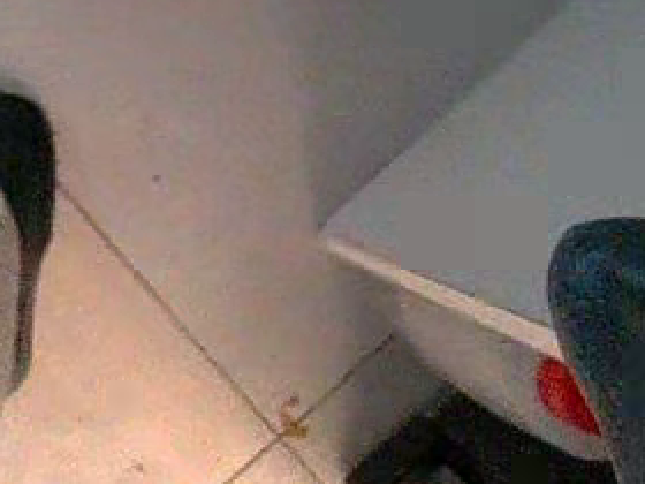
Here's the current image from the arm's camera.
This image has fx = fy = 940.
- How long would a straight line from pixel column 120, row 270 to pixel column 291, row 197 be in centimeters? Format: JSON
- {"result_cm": 12.6}
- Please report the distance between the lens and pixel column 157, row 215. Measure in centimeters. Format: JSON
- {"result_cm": 62.2}
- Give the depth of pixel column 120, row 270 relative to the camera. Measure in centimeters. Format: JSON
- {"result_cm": 61.8}
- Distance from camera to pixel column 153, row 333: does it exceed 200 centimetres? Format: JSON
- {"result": false}
